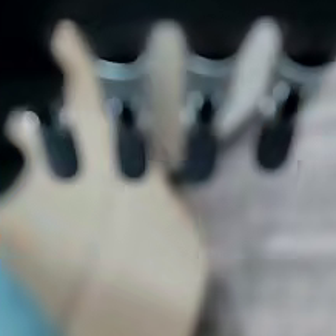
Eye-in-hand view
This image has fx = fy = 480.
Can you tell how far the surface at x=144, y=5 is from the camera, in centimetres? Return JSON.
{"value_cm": 7.1}
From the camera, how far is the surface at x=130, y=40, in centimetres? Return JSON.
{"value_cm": 11.0}
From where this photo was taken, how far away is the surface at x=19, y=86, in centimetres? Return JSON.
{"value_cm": 6.6}
